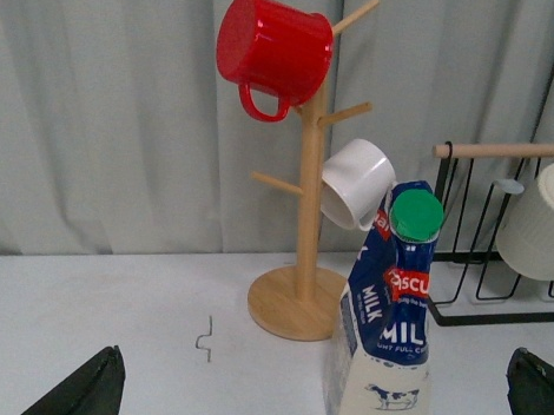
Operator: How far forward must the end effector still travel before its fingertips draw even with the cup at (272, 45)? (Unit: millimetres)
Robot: Roughly 285 mm
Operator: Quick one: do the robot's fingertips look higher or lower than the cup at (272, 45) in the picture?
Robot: Lower
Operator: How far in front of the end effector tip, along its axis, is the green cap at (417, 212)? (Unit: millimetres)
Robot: Roughly 171 mm
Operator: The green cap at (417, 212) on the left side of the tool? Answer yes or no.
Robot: No
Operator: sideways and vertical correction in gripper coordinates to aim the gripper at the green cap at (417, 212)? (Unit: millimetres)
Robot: 81 mm to the right, then 47 mm down
